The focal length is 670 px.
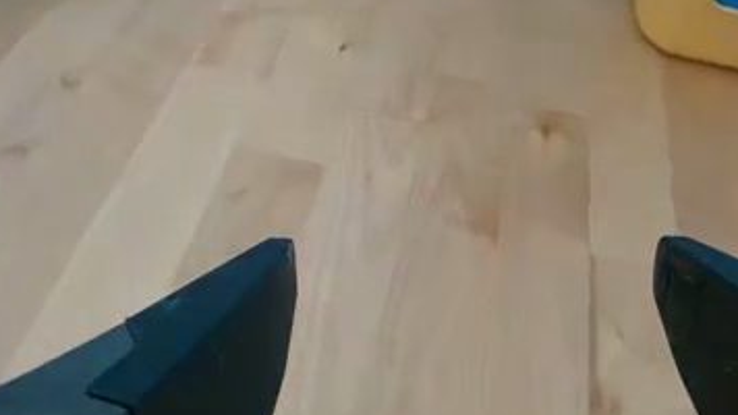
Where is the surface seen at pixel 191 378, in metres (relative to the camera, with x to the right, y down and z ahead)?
(-0.018, 0.017, 0.071)

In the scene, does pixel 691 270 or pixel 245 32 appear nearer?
pixel 691 270

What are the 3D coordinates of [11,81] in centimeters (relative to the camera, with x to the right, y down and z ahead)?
(-18.9, -6.7, 36.3)

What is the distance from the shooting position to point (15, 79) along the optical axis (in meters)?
0.363

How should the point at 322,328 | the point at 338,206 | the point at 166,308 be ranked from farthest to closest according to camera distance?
the point at 338,206
the point at 322,328
the point at 166,308

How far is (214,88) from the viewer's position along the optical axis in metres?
0.373

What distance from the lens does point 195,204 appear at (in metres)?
0.327

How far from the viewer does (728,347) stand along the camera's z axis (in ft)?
0.274

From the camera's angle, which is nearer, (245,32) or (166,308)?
(166,308)

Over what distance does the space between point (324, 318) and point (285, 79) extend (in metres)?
0.149

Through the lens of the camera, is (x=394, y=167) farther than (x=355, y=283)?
Yes

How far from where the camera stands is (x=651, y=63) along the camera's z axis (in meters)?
0.419

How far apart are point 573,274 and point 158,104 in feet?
0.758

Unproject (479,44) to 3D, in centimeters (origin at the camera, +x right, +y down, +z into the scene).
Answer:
(7.0, -10.3, 41.5)

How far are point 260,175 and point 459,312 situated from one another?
0.120 metres

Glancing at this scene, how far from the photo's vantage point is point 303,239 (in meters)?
0.320

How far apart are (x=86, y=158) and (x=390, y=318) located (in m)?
0.170

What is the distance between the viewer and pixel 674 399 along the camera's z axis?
0.287 meters

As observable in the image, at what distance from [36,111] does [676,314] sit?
1.115 feet

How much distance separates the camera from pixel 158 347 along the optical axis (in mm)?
71

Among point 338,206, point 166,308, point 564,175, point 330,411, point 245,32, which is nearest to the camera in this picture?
point 166,308

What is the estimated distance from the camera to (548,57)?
0.414 metres
